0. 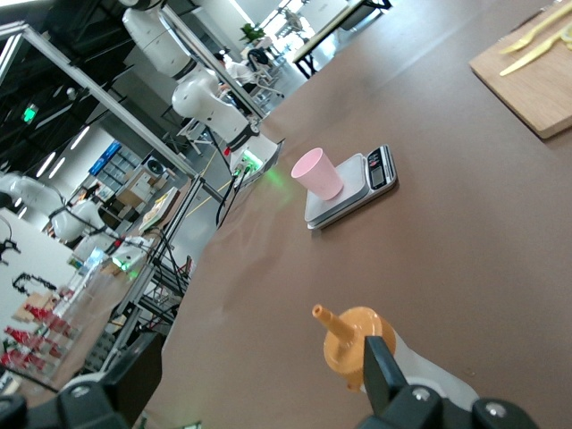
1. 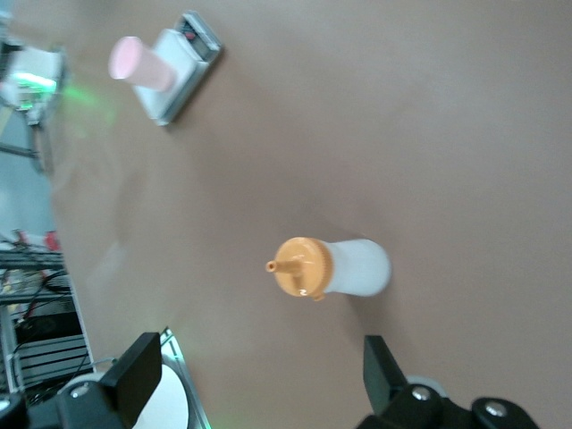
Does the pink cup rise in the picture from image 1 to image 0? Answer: No.
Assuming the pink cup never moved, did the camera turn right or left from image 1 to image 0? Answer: Left.
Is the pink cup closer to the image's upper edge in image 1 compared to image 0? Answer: Yes.
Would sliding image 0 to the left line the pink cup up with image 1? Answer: Yes.
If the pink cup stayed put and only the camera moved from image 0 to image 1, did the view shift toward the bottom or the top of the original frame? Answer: The bottom.
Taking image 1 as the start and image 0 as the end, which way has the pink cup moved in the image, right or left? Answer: Right.
